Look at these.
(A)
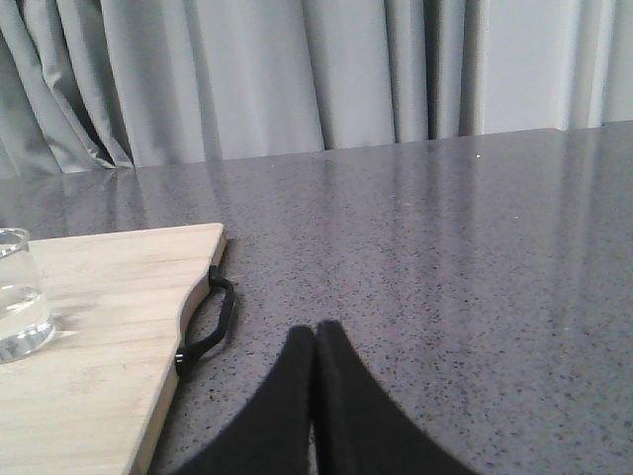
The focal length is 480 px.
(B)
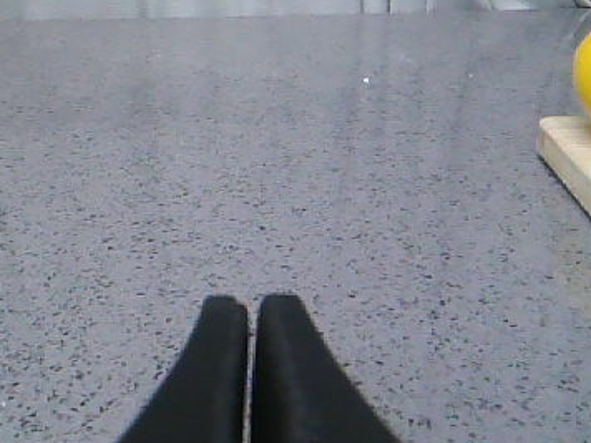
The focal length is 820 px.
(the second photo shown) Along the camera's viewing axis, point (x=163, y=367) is twenty-eight centimetres out.
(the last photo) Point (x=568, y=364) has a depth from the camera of twenty-eight centimetres.
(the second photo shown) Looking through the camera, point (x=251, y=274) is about thirty-three centimetres away.
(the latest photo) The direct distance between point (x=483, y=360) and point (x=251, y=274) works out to ten centimetres.
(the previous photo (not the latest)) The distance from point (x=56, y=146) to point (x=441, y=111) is fifty-nine centimetres.
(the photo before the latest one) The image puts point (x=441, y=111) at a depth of seventy-four centimetres.
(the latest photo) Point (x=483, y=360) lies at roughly twenty-eight centimetres from the camera.
